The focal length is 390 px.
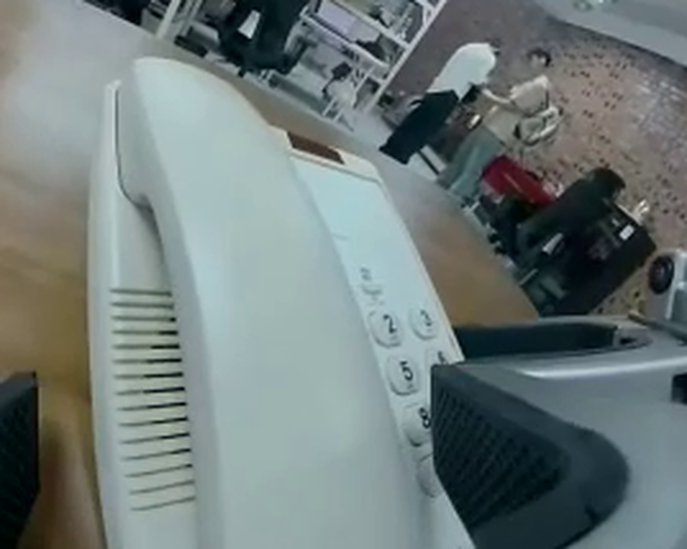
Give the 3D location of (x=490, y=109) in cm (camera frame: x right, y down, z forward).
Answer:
(132.5, -135.0, 315.2)

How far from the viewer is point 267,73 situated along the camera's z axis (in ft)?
8.041

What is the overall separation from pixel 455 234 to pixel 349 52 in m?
2.962

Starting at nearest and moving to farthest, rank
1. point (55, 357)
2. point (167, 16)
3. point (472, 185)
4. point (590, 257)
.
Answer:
point (55, 357) < point (167, 16) < point (590, 257) < point (472, 185)

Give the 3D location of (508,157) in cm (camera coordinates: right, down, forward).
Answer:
(146.0, -94.0, 325.2)

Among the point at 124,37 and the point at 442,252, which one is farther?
the point at 442,252

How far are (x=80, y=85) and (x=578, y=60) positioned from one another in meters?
4.716

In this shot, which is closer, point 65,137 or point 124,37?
point 65,137

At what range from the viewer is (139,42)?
0.332m

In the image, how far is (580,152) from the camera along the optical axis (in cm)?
338.2

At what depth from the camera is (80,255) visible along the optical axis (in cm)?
14.4

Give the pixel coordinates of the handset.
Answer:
[219,375]

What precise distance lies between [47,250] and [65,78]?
0.559 ft

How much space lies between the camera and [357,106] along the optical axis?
3616 millimetres

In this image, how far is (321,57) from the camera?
135.83 inches

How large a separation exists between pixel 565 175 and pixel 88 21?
400.1 centimetres

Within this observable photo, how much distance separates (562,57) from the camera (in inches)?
145.08

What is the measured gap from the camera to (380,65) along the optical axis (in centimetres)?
292.6
